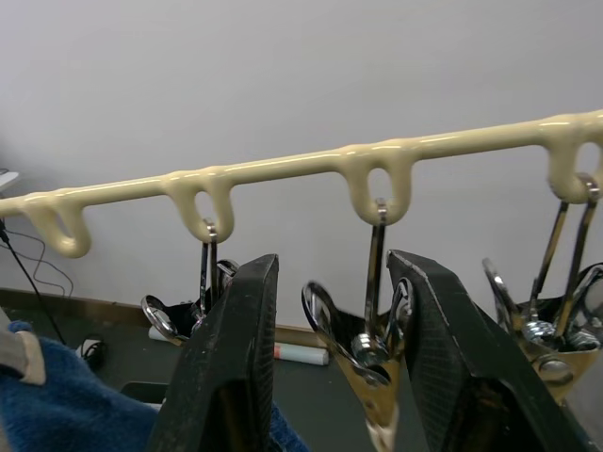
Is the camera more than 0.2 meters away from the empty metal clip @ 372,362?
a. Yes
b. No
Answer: b
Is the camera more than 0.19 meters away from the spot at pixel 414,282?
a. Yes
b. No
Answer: b
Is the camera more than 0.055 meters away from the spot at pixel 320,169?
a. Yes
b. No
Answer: a
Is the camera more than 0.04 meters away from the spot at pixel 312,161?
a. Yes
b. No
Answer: a
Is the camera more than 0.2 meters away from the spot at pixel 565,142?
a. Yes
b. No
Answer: b
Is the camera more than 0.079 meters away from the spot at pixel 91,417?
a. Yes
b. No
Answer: a
